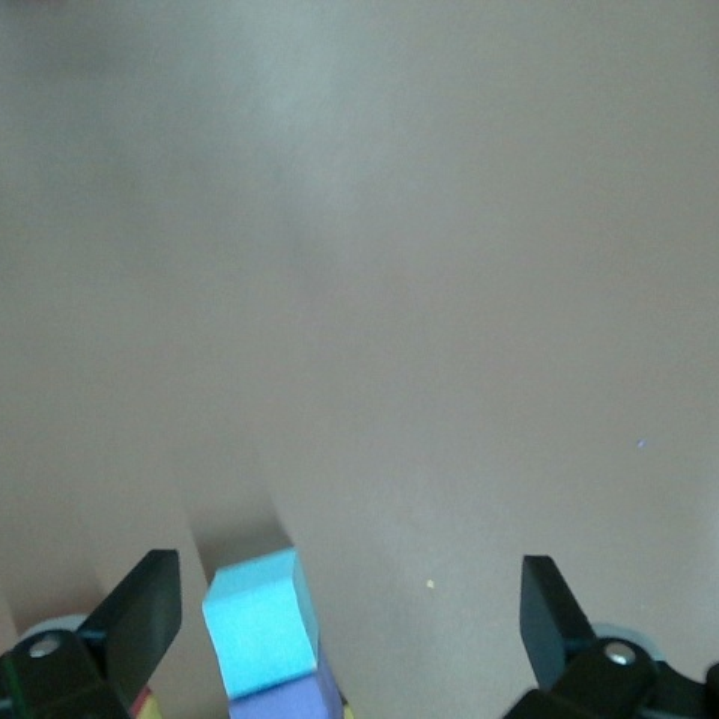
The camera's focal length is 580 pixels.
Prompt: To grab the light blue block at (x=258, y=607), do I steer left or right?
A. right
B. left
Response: B

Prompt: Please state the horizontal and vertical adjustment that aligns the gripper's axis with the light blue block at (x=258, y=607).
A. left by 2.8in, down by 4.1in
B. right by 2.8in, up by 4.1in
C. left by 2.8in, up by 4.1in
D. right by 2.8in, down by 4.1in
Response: A

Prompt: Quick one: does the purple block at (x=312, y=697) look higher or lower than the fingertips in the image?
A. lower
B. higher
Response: A

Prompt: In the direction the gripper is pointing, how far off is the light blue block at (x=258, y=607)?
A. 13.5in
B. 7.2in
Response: B

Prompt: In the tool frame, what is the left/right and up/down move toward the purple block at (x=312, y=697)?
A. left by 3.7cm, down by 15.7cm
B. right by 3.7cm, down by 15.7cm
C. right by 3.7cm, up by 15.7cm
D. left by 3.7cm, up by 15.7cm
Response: A

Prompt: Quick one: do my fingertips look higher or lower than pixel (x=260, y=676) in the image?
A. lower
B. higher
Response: B

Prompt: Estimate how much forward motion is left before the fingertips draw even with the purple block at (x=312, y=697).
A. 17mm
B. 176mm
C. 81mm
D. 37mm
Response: B

